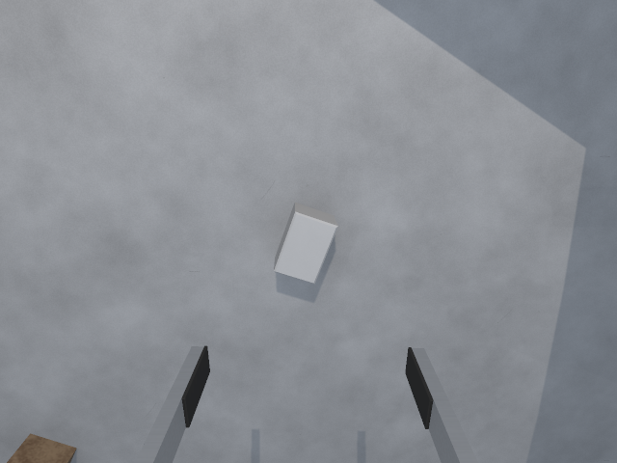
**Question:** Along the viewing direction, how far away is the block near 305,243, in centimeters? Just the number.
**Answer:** 22.7

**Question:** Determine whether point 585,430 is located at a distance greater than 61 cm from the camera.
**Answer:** No.

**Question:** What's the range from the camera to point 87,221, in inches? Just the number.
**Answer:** 9.6

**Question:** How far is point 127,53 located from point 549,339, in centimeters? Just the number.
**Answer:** 37.5

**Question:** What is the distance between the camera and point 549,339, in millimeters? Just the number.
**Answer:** 294

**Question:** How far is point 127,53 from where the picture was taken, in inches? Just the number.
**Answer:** 8.3

